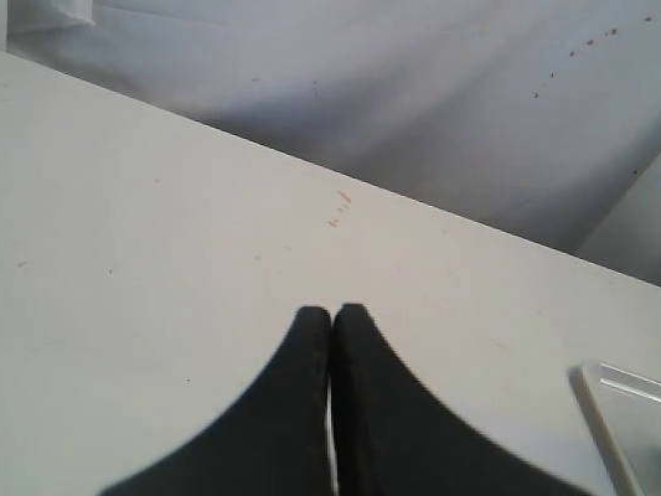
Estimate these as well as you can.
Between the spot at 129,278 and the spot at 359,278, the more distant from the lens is the spot at 359,278.
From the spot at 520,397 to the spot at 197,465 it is 17.9 in.
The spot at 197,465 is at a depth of 2.5 in.
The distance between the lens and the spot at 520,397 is 18.9 in.
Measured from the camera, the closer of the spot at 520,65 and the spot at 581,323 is the spot at 581,323.
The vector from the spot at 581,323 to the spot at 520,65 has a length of 13.6 in.
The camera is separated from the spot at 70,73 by 29.9 in.
